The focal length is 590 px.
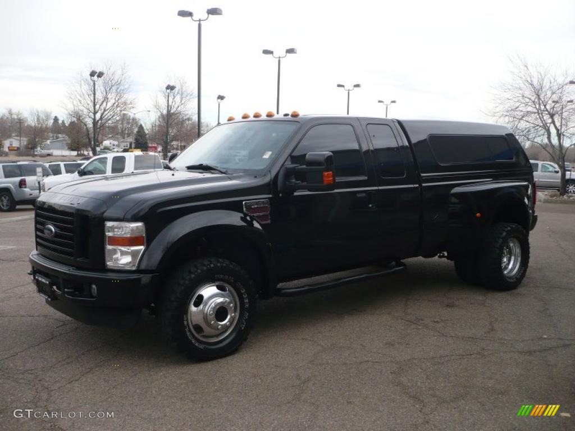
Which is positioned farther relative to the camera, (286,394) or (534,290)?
(534,290)

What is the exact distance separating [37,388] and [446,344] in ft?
10.7

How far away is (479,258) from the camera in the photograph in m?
6.91

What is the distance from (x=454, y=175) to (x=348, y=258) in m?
1.82

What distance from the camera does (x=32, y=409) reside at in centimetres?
373

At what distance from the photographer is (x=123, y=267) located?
4.25 meters

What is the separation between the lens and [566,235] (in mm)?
12406

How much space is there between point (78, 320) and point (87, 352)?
470mm

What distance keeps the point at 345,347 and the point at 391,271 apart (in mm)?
1384

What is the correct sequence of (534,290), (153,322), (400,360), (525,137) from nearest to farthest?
(400,360) < (153,322) < (534,290) < (525,137)

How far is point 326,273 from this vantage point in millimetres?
5531

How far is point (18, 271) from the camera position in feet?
26.1

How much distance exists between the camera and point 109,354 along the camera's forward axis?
475cm

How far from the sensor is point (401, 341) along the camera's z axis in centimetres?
514

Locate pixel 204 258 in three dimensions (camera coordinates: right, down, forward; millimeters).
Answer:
(-655, 337, 4617)

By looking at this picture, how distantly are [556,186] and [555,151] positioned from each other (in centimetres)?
646

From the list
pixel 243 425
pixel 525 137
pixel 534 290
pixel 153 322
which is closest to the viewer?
pixel 243 425

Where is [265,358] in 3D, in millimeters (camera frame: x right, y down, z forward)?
(-177, 1146, 4695)

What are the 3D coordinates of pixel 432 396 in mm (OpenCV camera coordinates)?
(979, 1226, 3980)

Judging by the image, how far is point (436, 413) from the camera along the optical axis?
3.73 m

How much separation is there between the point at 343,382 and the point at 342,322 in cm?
152

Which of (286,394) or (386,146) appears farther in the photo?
(386,146)

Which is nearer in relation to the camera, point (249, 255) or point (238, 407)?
point (238, 407)
